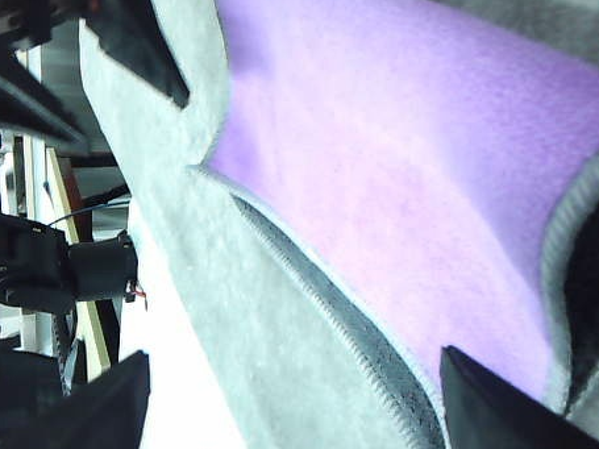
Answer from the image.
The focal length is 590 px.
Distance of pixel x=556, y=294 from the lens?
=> 13.0 cm
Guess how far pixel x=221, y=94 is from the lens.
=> 35.4 cm
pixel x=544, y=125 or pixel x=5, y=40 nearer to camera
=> Pixel x=544, y=125
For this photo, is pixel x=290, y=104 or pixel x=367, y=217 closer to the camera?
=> Pixel x=367, y=217
